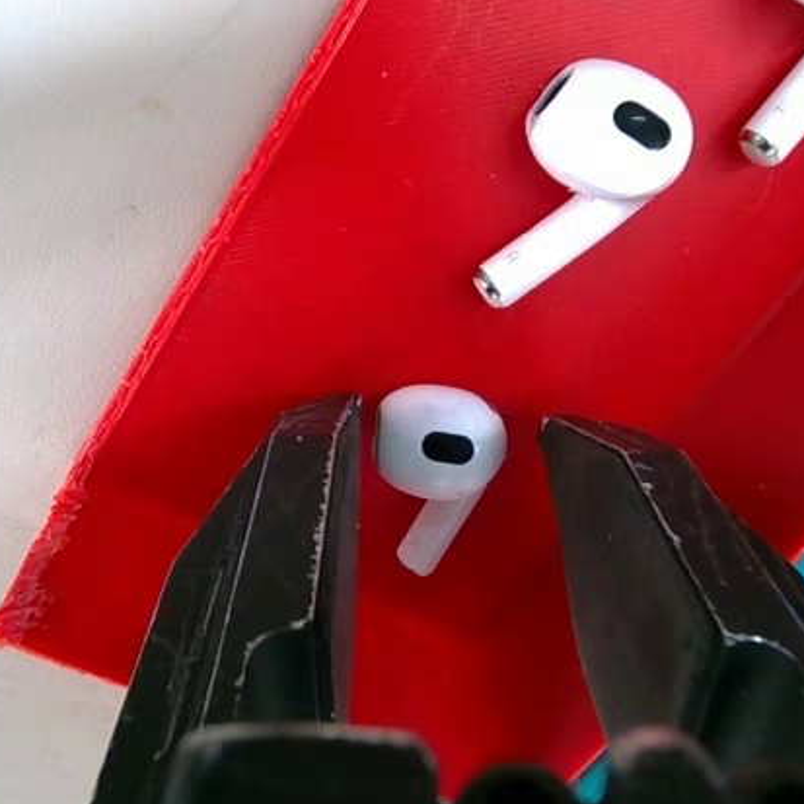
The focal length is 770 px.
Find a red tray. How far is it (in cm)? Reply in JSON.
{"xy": [787, 320], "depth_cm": 10.3}
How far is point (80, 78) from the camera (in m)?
0.087
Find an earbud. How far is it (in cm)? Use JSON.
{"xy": [440, 442], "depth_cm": 9.6}
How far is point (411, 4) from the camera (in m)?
0.086
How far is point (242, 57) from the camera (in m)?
0.088
